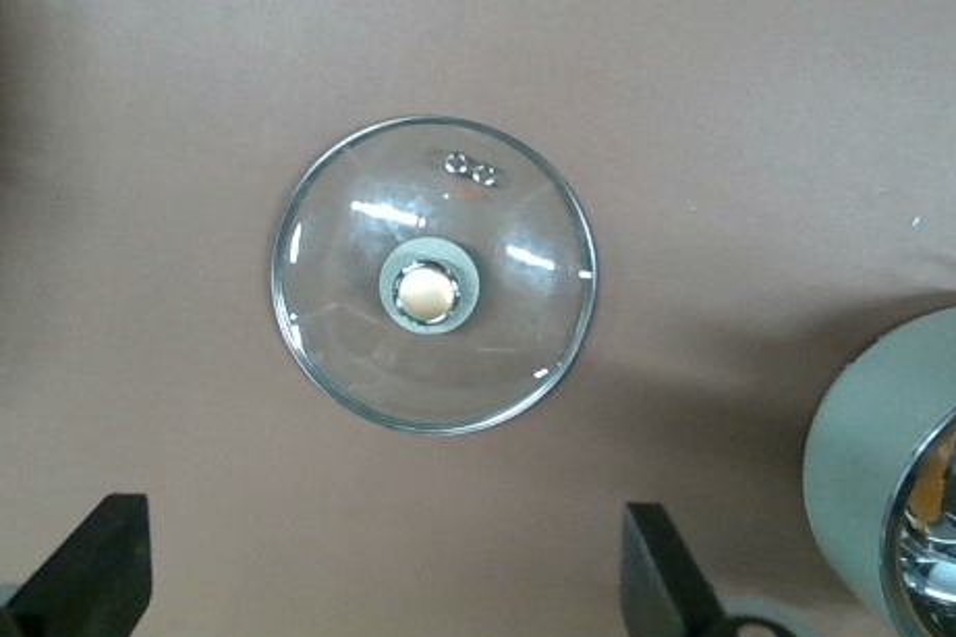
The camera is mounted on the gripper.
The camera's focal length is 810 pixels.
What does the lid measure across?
241 mm.
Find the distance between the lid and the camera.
547 mm.
